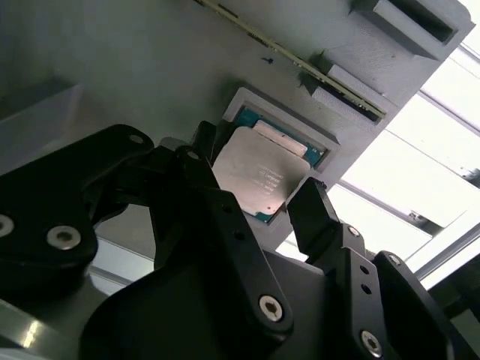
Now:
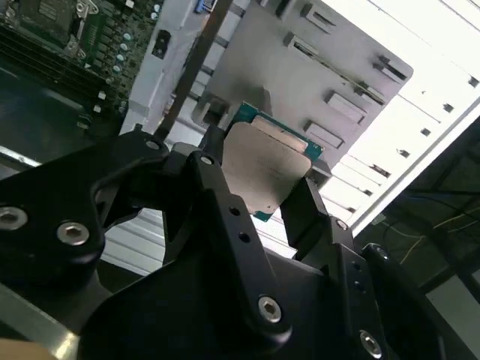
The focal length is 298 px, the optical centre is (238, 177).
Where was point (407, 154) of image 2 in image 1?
[436, 228]
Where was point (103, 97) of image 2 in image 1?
out of view
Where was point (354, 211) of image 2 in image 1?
hidden
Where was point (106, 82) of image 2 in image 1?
out of view
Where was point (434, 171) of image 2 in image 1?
hidden
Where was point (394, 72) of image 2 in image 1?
[415, 20]
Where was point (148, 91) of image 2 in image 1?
out of view
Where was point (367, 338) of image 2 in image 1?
on the gripper
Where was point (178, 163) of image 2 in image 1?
on the gripper
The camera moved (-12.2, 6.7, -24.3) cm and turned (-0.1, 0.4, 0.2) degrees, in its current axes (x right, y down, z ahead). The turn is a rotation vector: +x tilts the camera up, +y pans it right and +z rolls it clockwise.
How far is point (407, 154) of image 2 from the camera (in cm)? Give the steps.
Match in image 1: (436, 228)
Lens distortion: small
Corrected for the turn = (436, 228) rotated by (0.1, -0.4, -0.2) degrees = (433, 227)
Shift in y = 227 - 154 = 73 px
Pixels from centre = 227 - 177 = 50 px
Depth = (focal length × move down - pixels from centre × move ahead) / shift = (298 × 6.7 - 50 × (-24.3)) / 73 = (1996.6 - (-1215)) / 73 = 3211.6 / 73 = 44.0 cm
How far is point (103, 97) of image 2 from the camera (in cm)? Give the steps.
Match in image 1: out of view, so can't triangulate
Depth by eye ≈ 37.2 cm
